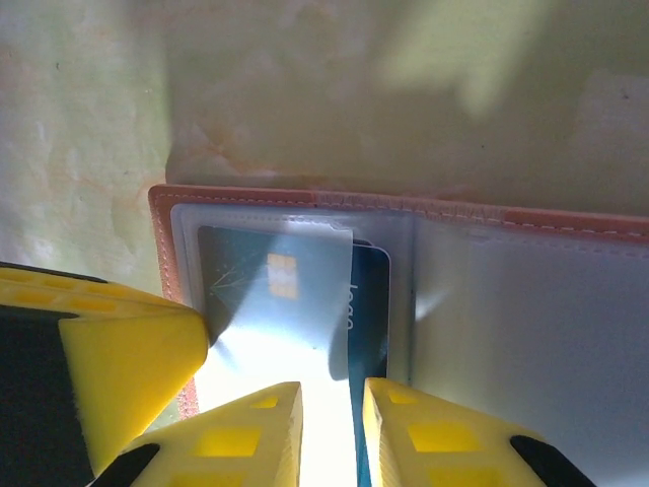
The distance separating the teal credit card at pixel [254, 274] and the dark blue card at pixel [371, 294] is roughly 0.03 metres.
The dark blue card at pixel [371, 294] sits 0.09 metres from the camera.
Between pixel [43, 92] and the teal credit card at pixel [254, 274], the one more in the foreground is the teal credit card at pixel [254, 274].
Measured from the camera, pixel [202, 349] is 0.11 metres away.
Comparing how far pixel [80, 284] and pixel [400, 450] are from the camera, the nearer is pixel [400, 450].
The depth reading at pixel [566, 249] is 0.07 metres.
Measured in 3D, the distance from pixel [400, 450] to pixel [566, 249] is 0.05 metres.
